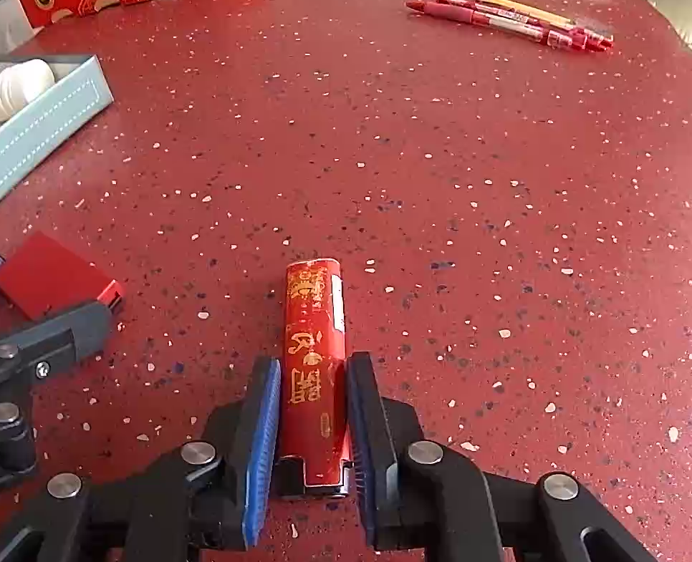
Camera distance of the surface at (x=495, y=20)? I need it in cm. approx. 27.2 cm
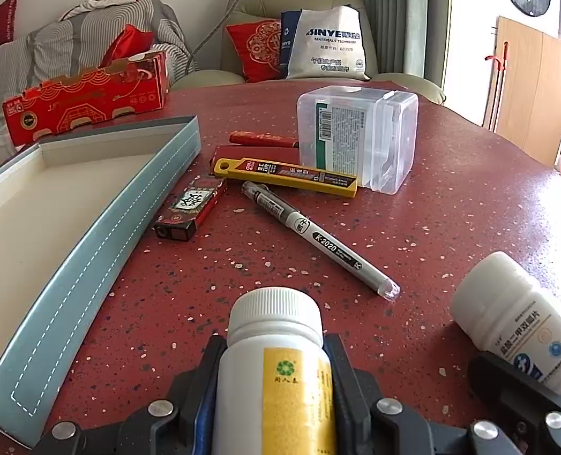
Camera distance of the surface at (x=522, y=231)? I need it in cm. approx. 20.3 cm
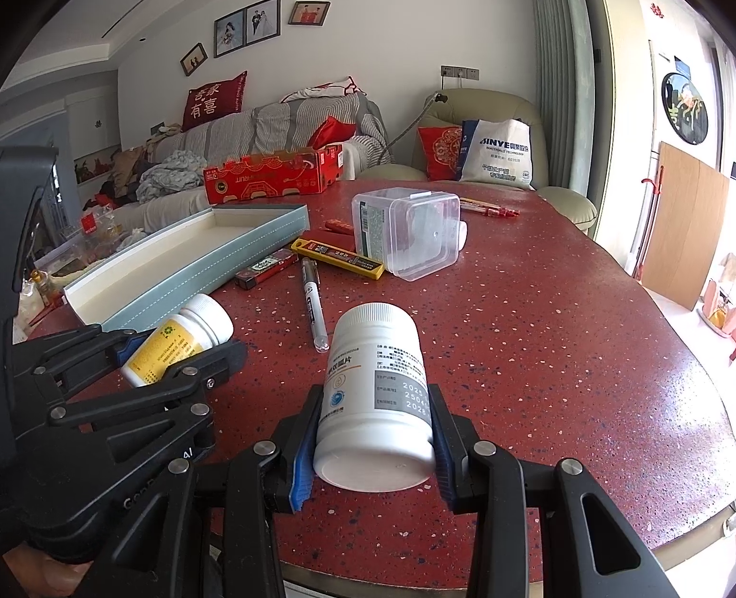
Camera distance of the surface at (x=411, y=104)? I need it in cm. approx. 168.5 cm
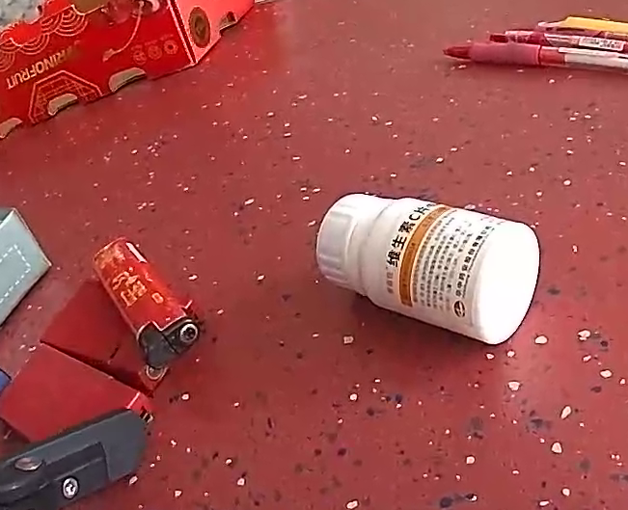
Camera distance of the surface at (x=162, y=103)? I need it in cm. approx. 41.4 cm
